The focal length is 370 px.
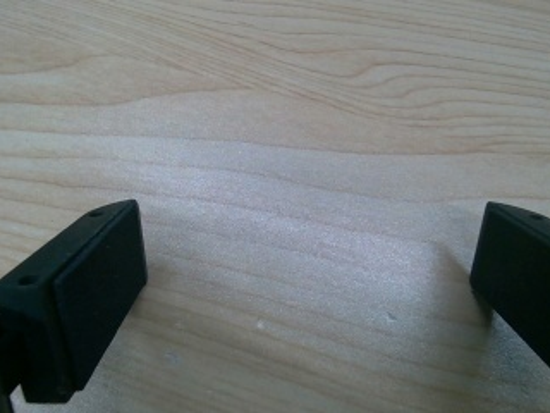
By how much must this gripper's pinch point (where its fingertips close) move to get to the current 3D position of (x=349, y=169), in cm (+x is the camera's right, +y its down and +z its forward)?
(1.3, -1.8, 0.2)

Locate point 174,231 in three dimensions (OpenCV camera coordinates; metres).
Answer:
(-0.028, 0.007, 0.105)

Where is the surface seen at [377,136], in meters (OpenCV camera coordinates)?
(0.033, -0.022, 0.119)

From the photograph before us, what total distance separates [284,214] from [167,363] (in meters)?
0.049

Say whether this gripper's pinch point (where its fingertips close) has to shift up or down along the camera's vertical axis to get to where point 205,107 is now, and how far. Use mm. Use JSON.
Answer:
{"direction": "up", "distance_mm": 39}

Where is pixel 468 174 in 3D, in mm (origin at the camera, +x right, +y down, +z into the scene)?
(59, -10, 113)

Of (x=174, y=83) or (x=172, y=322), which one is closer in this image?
(x=172, y=322)

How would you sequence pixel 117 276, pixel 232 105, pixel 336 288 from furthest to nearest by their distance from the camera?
1. pixel 232 105
2. pixel 336 288
3. pixel 117 276

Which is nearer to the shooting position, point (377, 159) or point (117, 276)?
point (117, 276)

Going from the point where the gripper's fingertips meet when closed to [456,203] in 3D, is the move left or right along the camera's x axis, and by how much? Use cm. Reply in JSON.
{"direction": "right", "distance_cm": 4.4}

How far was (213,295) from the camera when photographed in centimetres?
9.7

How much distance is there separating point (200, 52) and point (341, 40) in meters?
0.052

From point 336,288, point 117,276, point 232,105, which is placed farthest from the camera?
point 232,105

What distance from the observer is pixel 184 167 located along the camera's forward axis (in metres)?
0.114

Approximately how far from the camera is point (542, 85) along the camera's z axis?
12.9 cm

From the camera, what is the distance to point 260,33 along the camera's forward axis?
0.140 meters

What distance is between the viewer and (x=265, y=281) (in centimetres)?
9.9

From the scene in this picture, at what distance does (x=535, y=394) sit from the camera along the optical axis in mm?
88

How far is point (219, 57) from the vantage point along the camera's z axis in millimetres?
134

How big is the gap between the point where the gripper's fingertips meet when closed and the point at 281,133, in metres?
0.032

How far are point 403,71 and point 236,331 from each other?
103 millimetres

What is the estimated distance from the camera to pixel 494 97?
0.415ft

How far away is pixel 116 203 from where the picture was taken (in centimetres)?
8.4

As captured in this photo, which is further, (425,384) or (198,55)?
(198,55)

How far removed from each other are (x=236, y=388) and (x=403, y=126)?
92 millimetres

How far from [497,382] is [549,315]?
1.21 inches

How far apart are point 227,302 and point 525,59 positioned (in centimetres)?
13.5
